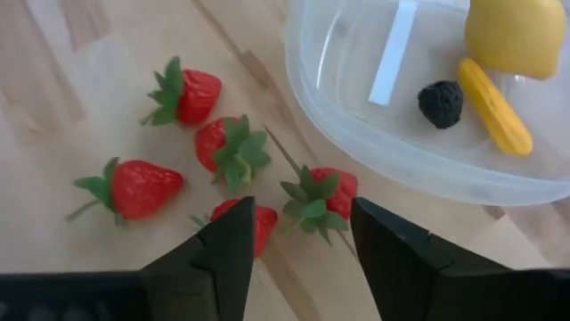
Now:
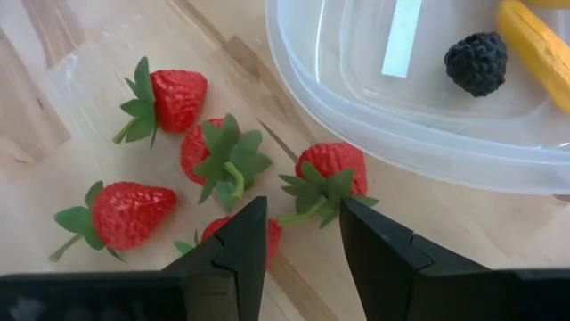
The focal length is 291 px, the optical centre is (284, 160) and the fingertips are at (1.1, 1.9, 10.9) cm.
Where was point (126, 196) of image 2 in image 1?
[144, 172]
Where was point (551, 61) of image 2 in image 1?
[493, 109]
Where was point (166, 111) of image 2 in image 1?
[188, 104]
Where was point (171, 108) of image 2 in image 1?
[193, 102]
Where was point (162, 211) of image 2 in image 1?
[171, 190]
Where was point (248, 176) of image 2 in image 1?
[252, 169]
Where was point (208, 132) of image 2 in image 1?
[228, 127]
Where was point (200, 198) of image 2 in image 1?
[213, 180]
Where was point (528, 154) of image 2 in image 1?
[476, 173]
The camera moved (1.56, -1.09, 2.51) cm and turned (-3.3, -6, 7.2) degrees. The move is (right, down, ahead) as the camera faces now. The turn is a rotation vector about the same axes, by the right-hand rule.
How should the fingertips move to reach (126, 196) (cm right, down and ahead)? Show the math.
Same point in image 1: (144, 172)
Lens distortion: small
Corrected for the turn = (144, 172) rotated by (3.3, 6, -7.2) degrees = (181, 170)
Parallax in x = 181 - 126 = 55 px
Pixels from centre = 181 - 284 = -103 px
Depth = (focal length · move right - pixels from centre · move ahead) / parallax = (291 · 1.56 - (-103) · 2.51) / 55 = (453.96 - (-258.53)) / 55 = 712.49 / 55 = 13.0 cm
Right of the camera = (x - centre x) · depth / focal length = (126 - 284) · 13.0 / 291 = -7.1 cm
Down from the camera = (y - centre y) · depth / focal length = (196 - 160) · 13.0 / 291 = 1.6 cm
From the fingertips = (right, down, depth) - fingertips = (-7.1, 1.6, 13.0) - (1.1, 1.9, 10.9) = (-8.2, -0.3, 2.1) cm
If I closed now, would that point be between the fingertips? no
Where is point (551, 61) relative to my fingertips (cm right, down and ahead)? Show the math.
Same point in image 1: (493, 109)
Lens distortion: small
Corrected for the turn = (493, 109) rotated by (3.3, 6, -7.2) degrees = (537, 56)
Parallax in x = 537 - 551 = -14 px
Pixels from centre = 537 - 284 = 253 px
Depth = (focal length · move right - pixels from centre · move ahead) / parallax = (291 · 1.56 - 253 · 2.51) / (-14) = (453.96 - 635.03) / (-14) = -181.07 / (-14) = 12.9 cm
Right of the camera ≈ 12.0 cm
Down from the camera ≈ -4.4 cm
From the fingertips = (right, down, depth) - fingertips = (12.0, -4.4, 12.9) - (1.1, 1.9, 10.9) = (10.9, -6.3, 2.0) cm
If I closed now, would that point be between the fingertips? no
